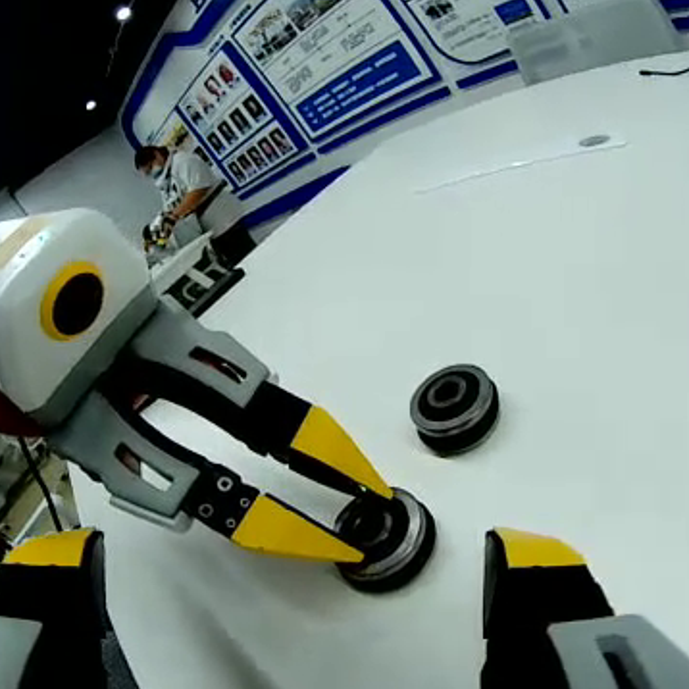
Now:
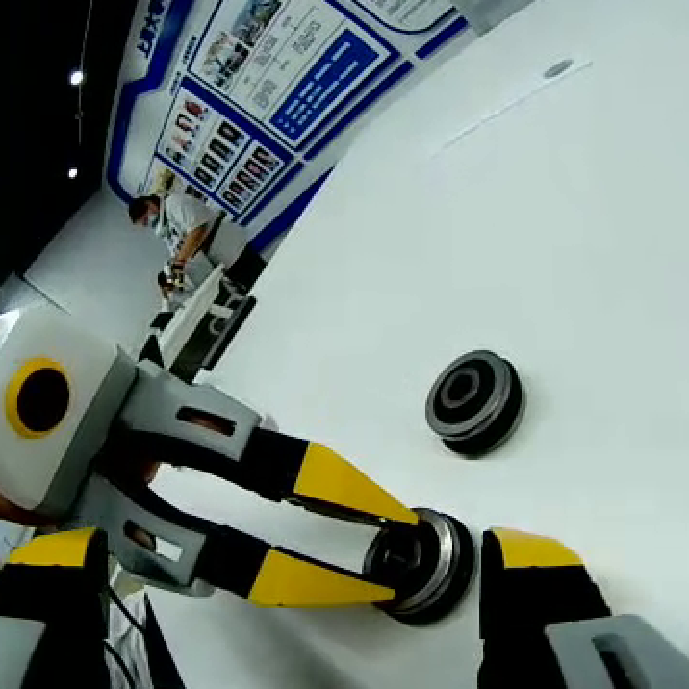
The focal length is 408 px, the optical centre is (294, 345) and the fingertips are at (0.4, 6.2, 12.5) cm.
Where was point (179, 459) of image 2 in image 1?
[178, 396]
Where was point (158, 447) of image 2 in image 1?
[162, 380]
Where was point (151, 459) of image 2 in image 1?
[147, 391]
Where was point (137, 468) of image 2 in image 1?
[138, 398]
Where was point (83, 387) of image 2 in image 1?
[113, 303]
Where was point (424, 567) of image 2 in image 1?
[392, 539]
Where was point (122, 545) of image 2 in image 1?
[111, 468]
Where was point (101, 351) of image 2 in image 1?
[137, 273]
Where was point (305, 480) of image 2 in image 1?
[302, 437]
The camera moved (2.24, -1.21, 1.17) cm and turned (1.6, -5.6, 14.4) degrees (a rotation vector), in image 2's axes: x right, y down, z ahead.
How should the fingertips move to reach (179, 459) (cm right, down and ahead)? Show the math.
In image 1: (178, 396)
Lens distortion: small
With the camera's turn undone = (178, 396) rotated by (-1.6, 5.6, -14.4) degrees = (237, 428)
Shift in x = 237 − 179 = 58 px
Pixels from centre = 237 − 294 = -57 px
Depth = (focal length × move right − pixels from centre × move ahead) ÷ shift = (408 × 2.24 − (-57) × 1.17) ÷ 58 = (913.92 − (-66.69)) ÷ 58 = 980.61 ÷ 58 = 16.9 cm
Right of the camera ≈ -5.0 cm
Down from the camera ≈ 5.0 cm
Offset = (right, down, depth) − fingertips = (-5.0, 5.0, 16.9) − (0.4, 6.2, 12.5) = (-5.4, -1.2, 4.4) cm
Between the fingers? no
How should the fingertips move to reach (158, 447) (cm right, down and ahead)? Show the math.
In image 1: (162, 380)
Lens distortion: small
With the camera's turn undone = (162, 380) rotated by (-1.6, 5.6, -14.4) degrees = (218, 417)
Shift in x = 218 − 158 = 60 px
Pixels from centre = 218 − 294 = -76 px
Depth = (focal length × move right − pixels from centre × move ahead) ÷ shift = (408 × 2.24 − (-76) × 1.17) ÷ 60 = (913.92 − (-88.92)) ÷ 60 = 1002.84 ÷ 60 = 16.7 cm
Right of the camera ≈ -5.9 cm
Down from the camera ≈ 4.4 cm
Offset = (right, down, depth) − fingertips = (-5.9, 4.4, 16.7) − (0.4, 6.2, 12.5) = (-6.3, -1.8, 4.2) cm
Between the fingers? no
